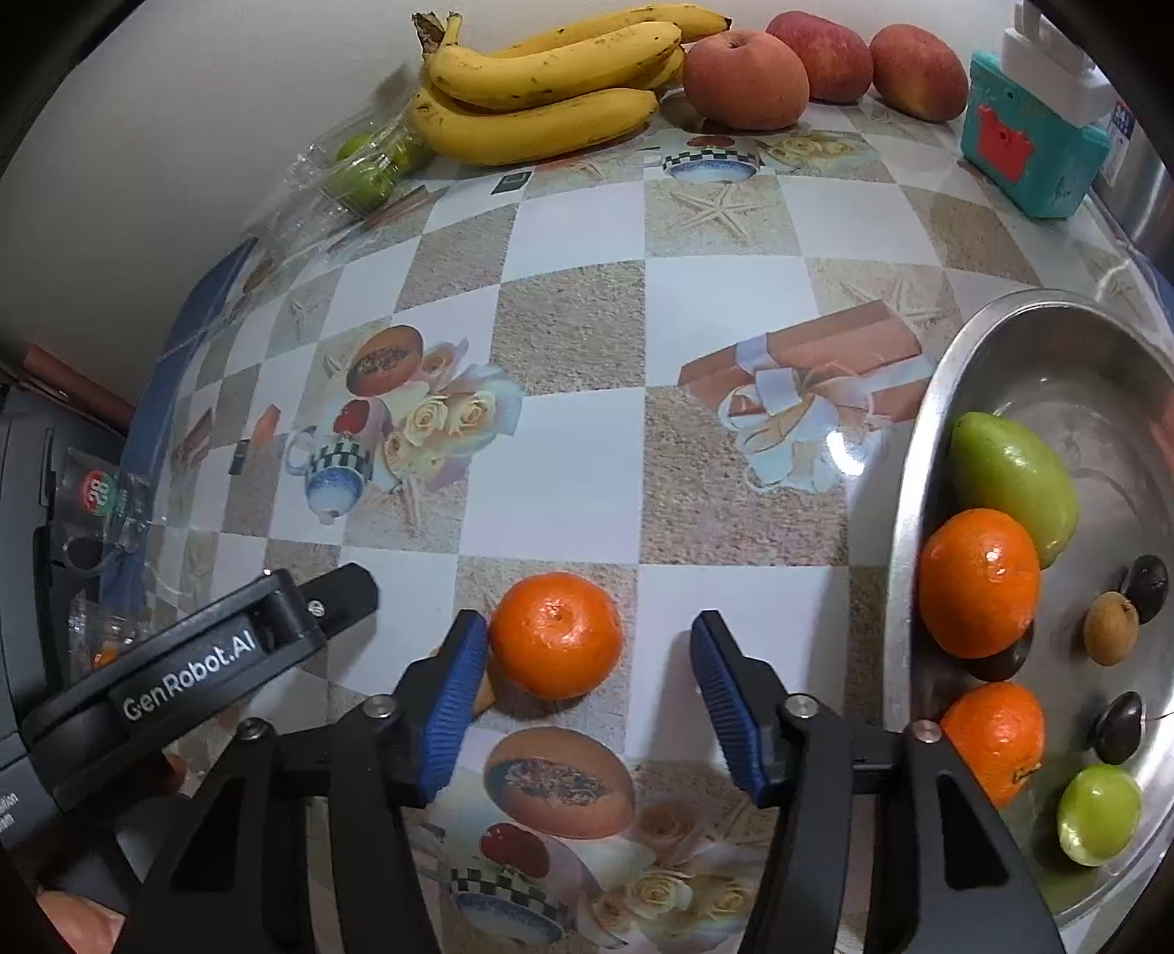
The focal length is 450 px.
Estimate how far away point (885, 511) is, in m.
0.121
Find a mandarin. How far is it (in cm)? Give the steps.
Pixel: (556, 634)
Endpoints: (504, 596), (608, 672)
Size in the image = sqrt((608 - 504)^2 + (672 - 596)^2) = 129 px
True size ≈ 3.6 cm
Distance from the camera = focal length * true size / size in the image = 450 * 3.6 / 129 = 12.6 cm
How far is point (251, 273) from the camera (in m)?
0.333
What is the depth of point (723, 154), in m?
0.177
